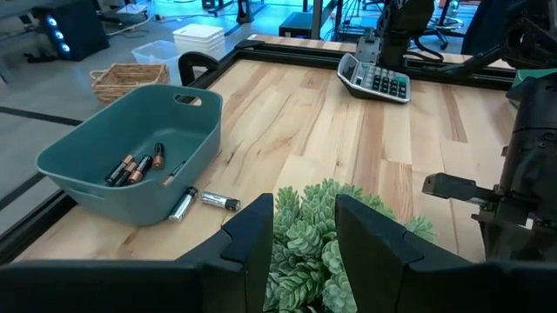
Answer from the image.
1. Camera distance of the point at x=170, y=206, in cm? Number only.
32.2
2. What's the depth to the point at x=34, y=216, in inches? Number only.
12.6
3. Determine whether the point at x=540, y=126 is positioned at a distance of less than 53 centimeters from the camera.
Yes
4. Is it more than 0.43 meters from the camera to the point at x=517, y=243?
No
